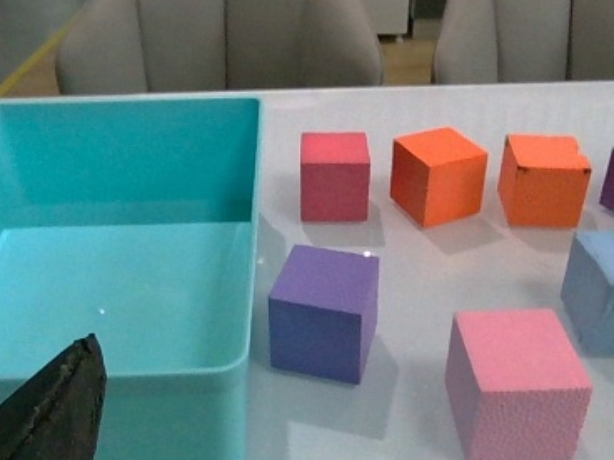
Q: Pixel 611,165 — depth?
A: Approx. 59.1 cm.
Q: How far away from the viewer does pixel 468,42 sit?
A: Approx. 100.1 cm.
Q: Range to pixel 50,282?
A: Approx. 52.5 cm.
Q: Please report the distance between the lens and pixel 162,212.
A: Approx. 60.2 cm.
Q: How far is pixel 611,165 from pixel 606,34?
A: Approx. 60.5 cm.
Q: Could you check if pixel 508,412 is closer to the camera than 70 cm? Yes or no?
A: Yes.
